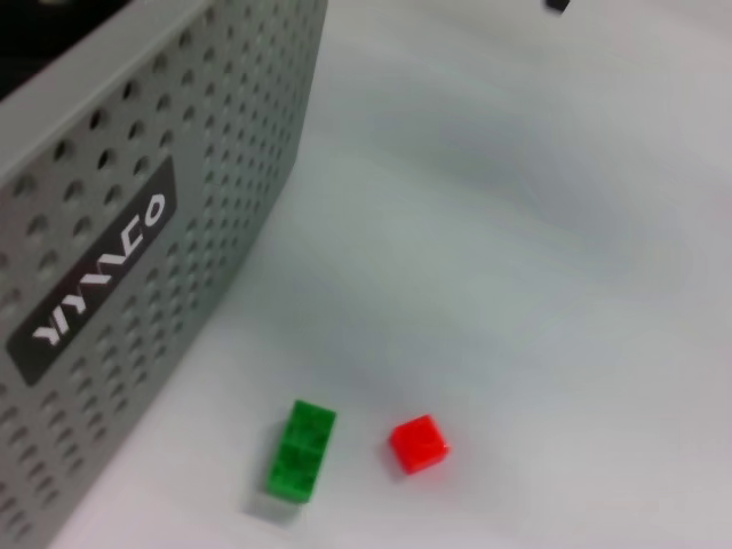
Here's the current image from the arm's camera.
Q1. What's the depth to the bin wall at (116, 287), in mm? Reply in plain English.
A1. From where the picture was taken, the bin wall at (116, 287) is about 164mm away.

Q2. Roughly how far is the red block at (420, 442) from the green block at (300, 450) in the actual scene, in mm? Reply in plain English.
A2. The red block at (420, 442) and the green block at (300, 450) are 43mm apart.

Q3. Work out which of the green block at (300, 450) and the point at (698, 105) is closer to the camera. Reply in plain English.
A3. When the green block at (300, 450) and the point at (698, 105) are compared by distance to the camera, the closer is the green block at (300, 450).

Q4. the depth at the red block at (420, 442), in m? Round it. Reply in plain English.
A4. Relative to the camera, the red block at (420, 442) sits at a depth of 0.25m.

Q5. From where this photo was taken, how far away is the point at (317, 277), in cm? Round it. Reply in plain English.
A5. In this image, the depth of the point at (317, 277) is roughly 29cm.

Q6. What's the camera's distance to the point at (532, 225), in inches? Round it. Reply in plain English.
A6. From the lens, the point at (532, 225) is about 13in away.

